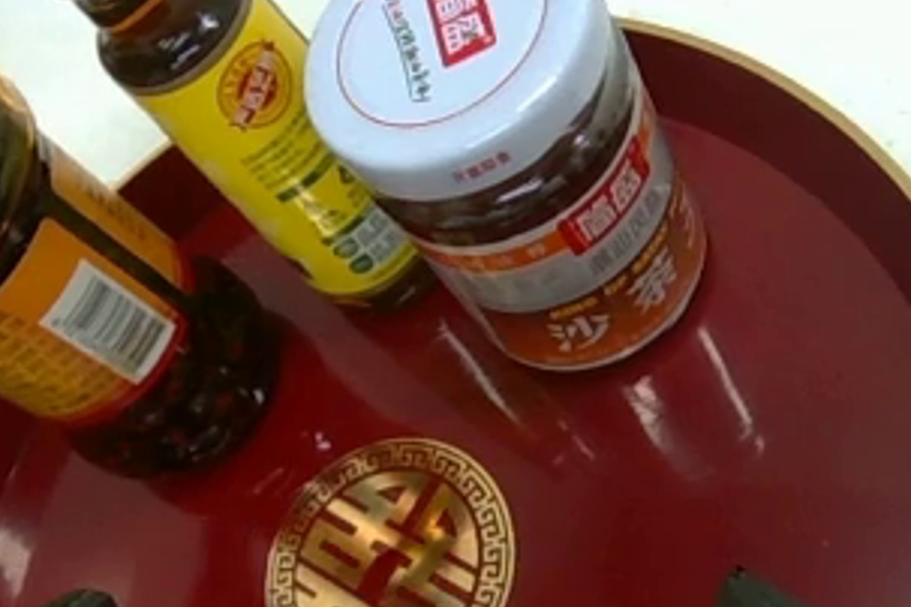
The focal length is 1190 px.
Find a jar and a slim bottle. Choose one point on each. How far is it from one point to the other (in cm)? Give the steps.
Jar: pixel (470, 70), depth ≈ 22.0 cm
Slim bottle: pixel (202, 49), depth ≈ 24.2 cm
Difference in the image plane ≈ 5.6 cm
Depth difference = 24.2 - 22.0 = 2.2 cm
Total distance = √(difference in the image plane² + depth difference²) = √(5.6² + 2.2²) = 6.0 cm
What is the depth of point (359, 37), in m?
0.234
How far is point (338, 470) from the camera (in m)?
0.319
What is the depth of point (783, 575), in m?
0.260
